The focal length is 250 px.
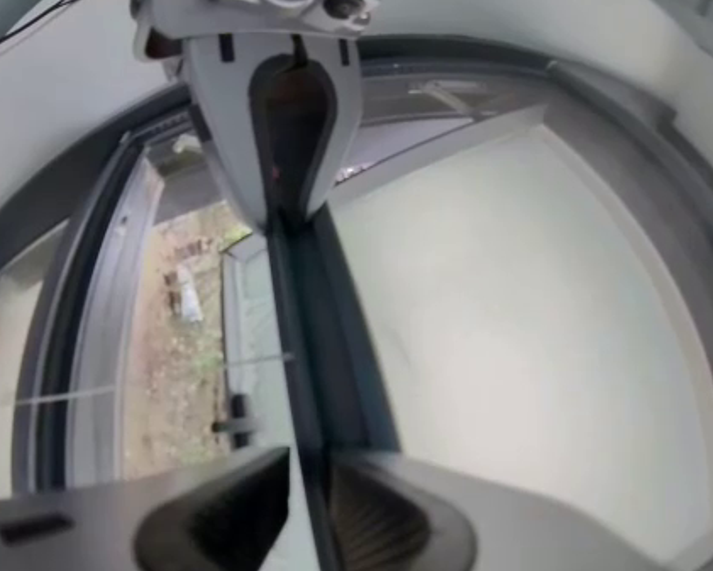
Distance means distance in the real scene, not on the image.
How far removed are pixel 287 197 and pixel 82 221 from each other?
0.255m

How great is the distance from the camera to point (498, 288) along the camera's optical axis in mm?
369

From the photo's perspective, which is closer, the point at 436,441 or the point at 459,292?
the point at 436,441

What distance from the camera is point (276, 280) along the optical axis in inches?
5.34

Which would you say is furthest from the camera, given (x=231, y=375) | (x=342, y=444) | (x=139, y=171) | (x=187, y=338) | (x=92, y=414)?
(x=187, y=338)

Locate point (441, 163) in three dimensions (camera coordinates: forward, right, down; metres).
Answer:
(0.500, 0.173, -0.243)

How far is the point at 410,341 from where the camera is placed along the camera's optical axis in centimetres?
37.5

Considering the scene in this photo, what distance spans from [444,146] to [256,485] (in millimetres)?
575

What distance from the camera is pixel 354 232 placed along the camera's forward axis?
495mm

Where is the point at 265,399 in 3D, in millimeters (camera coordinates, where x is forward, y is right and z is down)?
(388, -153, 194)

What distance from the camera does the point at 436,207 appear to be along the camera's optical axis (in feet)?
1.516

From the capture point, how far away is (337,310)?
0.404 feet

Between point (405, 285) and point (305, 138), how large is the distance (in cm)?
30.4

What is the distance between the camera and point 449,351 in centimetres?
35.3

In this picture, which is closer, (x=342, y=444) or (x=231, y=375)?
(x=342, y=444)

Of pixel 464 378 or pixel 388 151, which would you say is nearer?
pixel 464 378

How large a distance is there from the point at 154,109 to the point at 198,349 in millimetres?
1591

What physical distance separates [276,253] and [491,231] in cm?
38.5

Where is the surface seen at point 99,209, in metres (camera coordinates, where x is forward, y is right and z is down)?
(0.206, -0.292, -0.104)

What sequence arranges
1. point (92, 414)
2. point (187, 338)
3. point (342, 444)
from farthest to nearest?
point (187, 338) > point (92, 414) > point (342, 444)

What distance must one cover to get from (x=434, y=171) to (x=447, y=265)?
20.8 centimetres

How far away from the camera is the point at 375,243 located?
47.2cm

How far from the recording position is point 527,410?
0.947 ft
